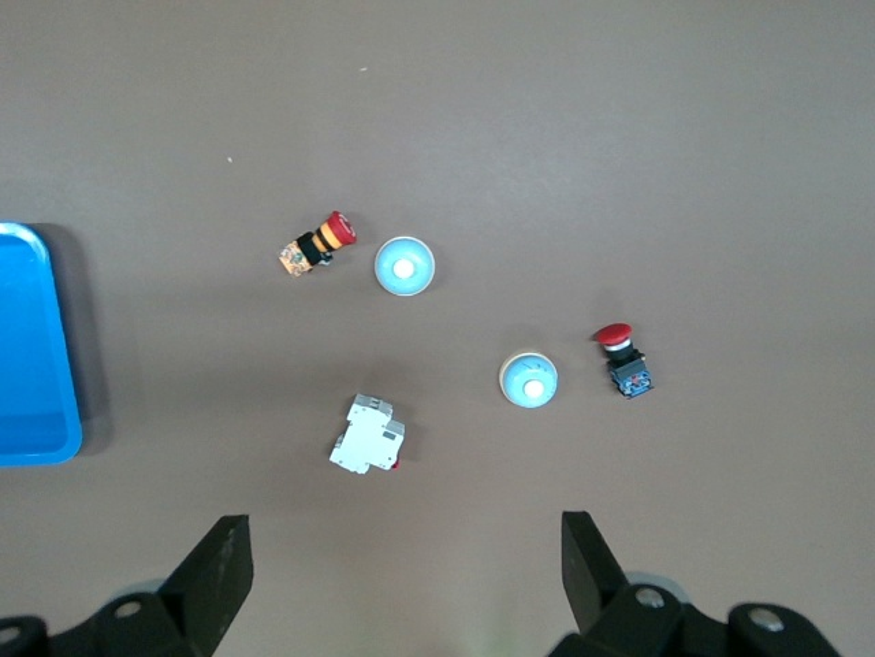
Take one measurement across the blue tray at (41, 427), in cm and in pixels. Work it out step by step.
Real span ≈ 24.3 cm
Opposite edges: (41, 241), (41, 463)
Span in the image = 463 - 241 = 222 px
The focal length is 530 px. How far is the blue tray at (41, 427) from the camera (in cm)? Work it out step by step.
Depth = focal length * real span / span in the image = 530 * 24.3 / 222 = 58.0 cm
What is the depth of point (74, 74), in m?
0.530
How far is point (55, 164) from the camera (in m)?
0.547
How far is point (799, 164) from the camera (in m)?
0.563
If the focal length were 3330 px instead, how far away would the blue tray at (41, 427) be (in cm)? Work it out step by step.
Depth = focal length * real span / span in the image = 3330 * 24.3 / 222 = 364.5 cm
